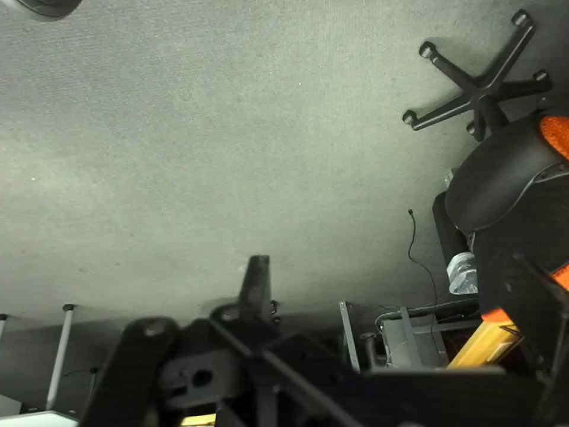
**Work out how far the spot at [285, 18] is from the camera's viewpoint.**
154cm

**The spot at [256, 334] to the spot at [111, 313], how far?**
348cm

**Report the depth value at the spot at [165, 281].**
298cm

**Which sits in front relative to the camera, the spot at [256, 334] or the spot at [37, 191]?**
the spot at [256, 334]

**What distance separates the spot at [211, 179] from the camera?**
219cm

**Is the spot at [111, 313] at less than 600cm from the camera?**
yes

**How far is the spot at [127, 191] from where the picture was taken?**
220cm

